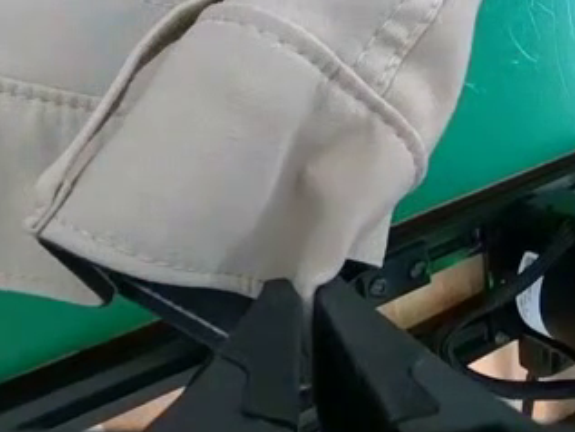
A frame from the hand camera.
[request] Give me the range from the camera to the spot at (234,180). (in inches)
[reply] That's 4.7 inches.
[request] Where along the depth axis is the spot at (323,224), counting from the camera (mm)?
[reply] It's 122 millimeters away.
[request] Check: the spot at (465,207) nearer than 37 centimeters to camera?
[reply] Yes
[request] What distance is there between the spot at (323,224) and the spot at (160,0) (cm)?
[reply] approx 12.2 centimeters
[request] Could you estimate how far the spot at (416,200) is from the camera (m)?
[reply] 0.270 meters.
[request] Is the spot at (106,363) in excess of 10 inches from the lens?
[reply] No
